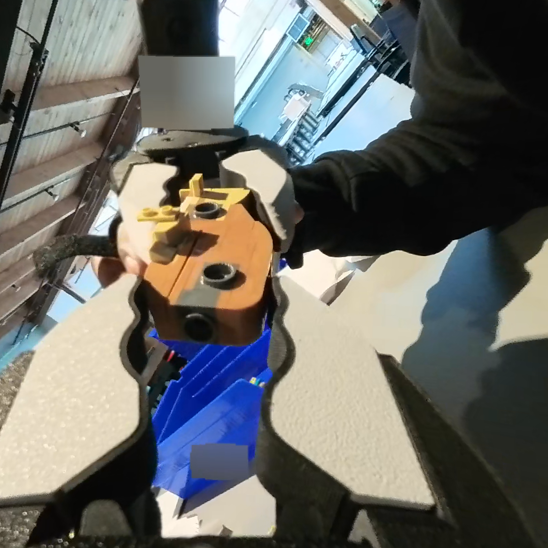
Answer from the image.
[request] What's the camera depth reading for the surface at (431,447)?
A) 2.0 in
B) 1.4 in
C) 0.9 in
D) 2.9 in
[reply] D)
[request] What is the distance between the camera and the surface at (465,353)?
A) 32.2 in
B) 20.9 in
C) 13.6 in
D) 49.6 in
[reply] C)
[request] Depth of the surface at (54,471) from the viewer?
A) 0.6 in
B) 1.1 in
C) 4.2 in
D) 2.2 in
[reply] D)
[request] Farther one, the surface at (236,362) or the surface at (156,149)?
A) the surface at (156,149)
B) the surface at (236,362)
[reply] B)
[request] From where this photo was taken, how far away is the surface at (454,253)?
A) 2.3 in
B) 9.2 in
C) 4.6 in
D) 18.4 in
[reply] D)
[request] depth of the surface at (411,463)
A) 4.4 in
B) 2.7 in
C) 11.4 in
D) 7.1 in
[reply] B)
